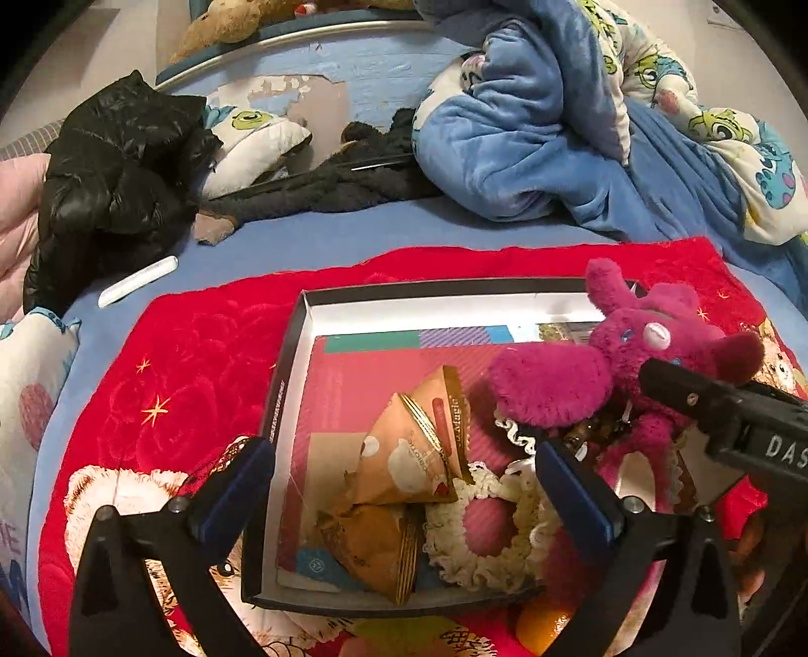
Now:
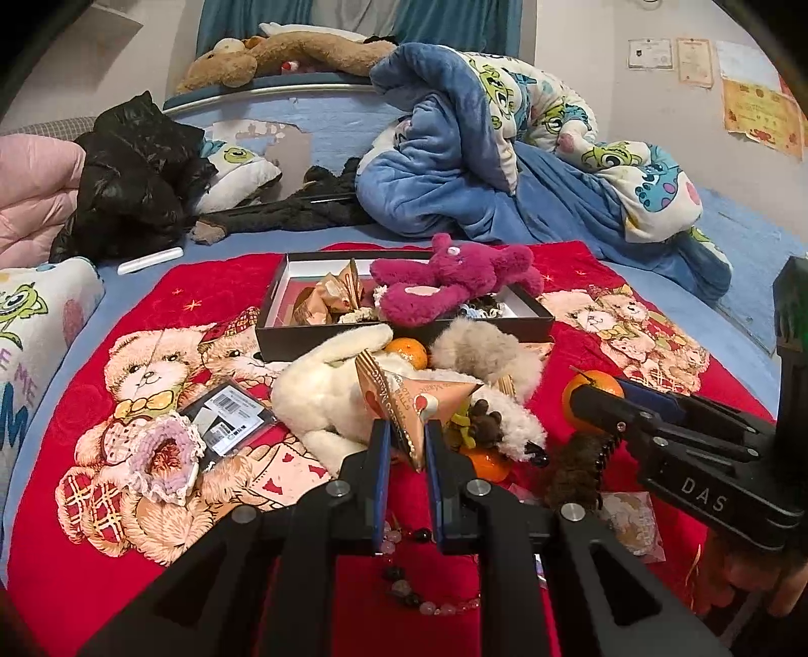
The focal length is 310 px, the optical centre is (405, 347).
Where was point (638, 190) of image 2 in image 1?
[758, 177]
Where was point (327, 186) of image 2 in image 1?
[373, 147]
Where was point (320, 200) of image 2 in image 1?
[365, 166]
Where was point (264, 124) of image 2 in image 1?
[282, 78]
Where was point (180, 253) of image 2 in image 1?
[172, 266]
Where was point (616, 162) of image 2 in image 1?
[728, 135]
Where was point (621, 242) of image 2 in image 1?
[737, 237]
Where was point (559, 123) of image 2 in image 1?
[655, 76]
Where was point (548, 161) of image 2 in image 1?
[661, 124]
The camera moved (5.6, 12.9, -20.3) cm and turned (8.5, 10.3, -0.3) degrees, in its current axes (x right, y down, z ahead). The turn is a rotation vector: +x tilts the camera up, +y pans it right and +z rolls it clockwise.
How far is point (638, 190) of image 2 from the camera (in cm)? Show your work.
Same point in image 1: (758, 177)
Lens distortion: too large to triangulate
Depth ≈ 61.7 cm
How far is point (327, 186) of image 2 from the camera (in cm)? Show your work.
Same point in image 1: (373, 147)
Lens distortion: too large to triangulate
Depth ≈ 84.2 cm
